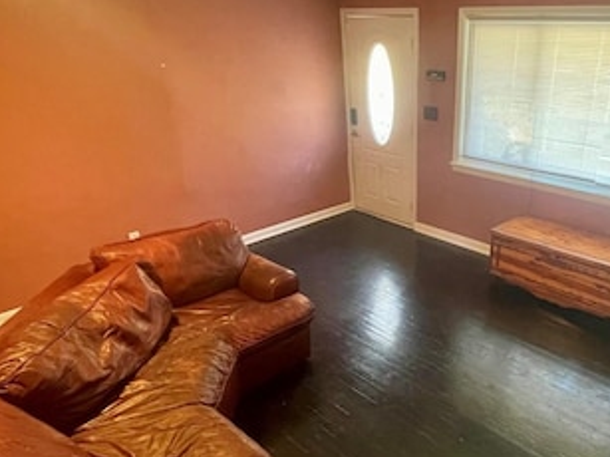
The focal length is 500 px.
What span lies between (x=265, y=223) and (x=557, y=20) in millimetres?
3131

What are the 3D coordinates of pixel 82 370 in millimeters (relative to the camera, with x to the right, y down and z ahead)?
(-884, 606, 2249)

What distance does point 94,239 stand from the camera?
4.28 meters

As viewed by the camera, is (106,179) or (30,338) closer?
(30,338)

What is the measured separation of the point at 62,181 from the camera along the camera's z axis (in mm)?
4050

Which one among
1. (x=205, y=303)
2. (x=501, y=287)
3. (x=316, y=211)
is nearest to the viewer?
(x=205, y=303)

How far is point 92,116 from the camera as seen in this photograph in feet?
13.4

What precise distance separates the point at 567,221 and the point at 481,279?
840 millimetres

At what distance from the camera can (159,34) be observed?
424 centimetres

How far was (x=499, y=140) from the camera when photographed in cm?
421

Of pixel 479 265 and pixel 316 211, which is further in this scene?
pixel 316 211

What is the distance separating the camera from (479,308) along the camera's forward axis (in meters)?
3.56

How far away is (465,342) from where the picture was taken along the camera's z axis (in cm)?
318

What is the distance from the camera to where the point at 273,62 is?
4.84m

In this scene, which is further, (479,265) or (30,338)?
(479,265)

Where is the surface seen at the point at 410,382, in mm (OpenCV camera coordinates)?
(649, 935, 2861)

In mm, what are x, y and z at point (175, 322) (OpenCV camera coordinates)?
(-673, 542, 2928)

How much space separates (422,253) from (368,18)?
2.26 m

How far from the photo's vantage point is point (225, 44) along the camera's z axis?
4554 mm

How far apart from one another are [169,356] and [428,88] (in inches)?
131

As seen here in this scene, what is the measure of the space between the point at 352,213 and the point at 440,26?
2123 mm

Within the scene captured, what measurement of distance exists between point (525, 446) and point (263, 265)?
1.86 metres

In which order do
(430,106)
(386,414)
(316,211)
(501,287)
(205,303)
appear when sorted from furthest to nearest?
(316,211) > (430,106) > (501,287) > (205,303) > (386,414)
